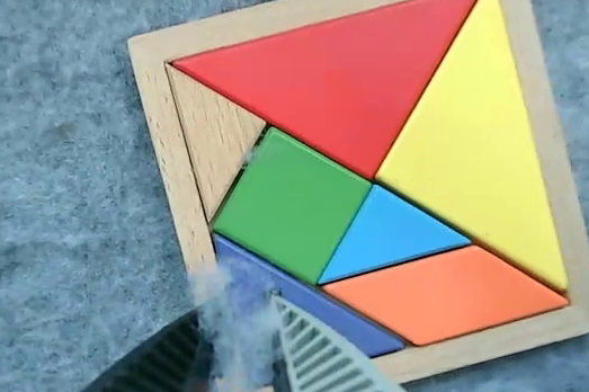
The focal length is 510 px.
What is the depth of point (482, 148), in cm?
15.2
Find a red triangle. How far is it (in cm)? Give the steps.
Location: (341, 72)
Edge pixels: (326, 22), (366, 175)
Apparent span = √((366 - 326)² + (175 - 22)²) = 158 px
True span ≈ 4.7 cm
Depth = focal length · true span / apparent span = 510 · 4.7 / 158 = 15.2 cm
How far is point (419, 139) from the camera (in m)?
0.151
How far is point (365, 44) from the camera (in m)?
0.150
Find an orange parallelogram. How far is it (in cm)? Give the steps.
Location: (448, 294)
Edge pixels: (434, 256), (456, 336)
Apparent span = √((456 - 434)² + (336 - 256)²) = 83 px
True span ≈ 2.5 cm
Depth = focal length · true span / apparent span = 510 · 2.5 / 83 = 15.4 cm
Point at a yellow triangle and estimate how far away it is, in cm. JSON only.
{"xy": [476, 157], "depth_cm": 15.2}
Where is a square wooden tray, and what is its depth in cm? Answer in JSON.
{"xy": [148, 113], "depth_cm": 14.9}
